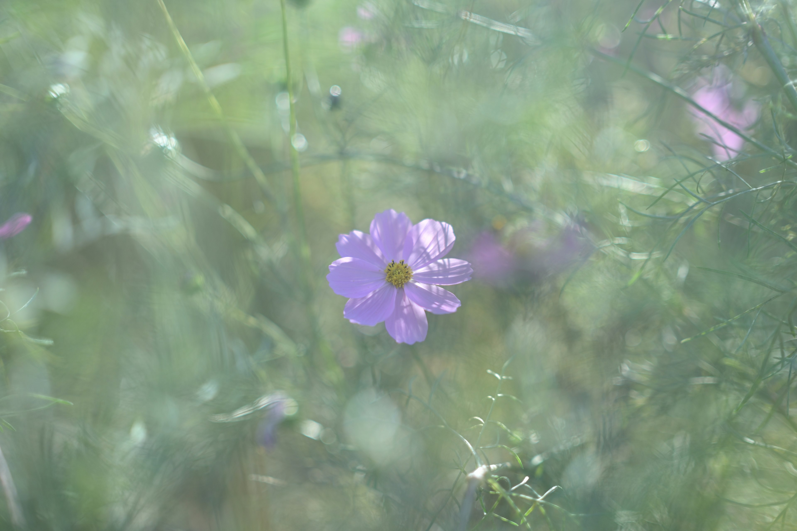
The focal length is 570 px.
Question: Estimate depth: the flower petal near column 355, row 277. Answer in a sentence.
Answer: It's roughly 29.0 centimetres from the lens.

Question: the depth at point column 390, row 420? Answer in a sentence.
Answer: Point column 390, row 420 sits about 36.3 centimetres away.

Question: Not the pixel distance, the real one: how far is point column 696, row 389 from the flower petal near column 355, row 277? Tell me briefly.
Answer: Around 23.9 centimetres, point to point.

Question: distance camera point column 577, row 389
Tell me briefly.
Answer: Around 39.9 centimetres.

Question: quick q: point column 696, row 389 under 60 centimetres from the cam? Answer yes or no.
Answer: yes

